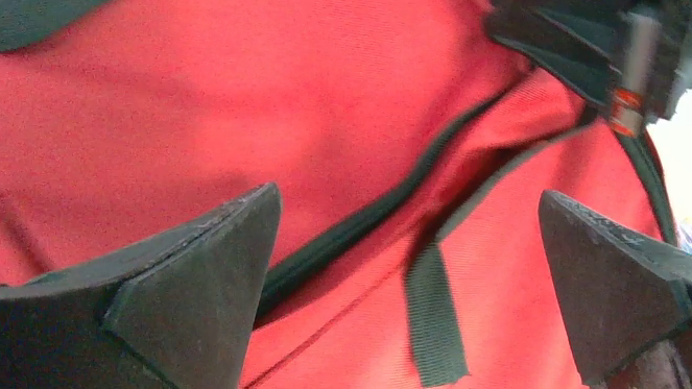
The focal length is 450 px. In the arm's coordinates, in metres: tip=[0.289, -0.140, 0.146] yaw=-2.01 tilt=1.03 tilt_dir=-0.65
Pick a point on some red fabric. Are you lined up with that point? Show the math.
Red fabric: at (282, 66)
Spot straight below the gripper: (363, 198)
Error right in the picture: about -0.038 m
Error up in the picture: about 0.060 m
Picture right, in the arm's axes = (cos(yaw), sin(yaw)) = (cos(-2.01), sin(-2.01)) = (-0.425, -0.905)
Picture up, in the arm's axes = (-sin(yaw), cos(yaw)) = (0.905, -0.425)
Move = error right * picture right + error up * picture up = -0.038 * (-0.425, -0.905) + 0.060 * (0.905, -0.425) = (0.070, 0.009) m
New position = tip + move = (0.289, -0.140) + (0.070, 0.009) = (0.359, -0.131) m
Length of the move = sqrt(0.070^2 + 0.009^2) = 0.071 m
Lined up (within 0.02 m)? 0.071 >= 0.02, so no
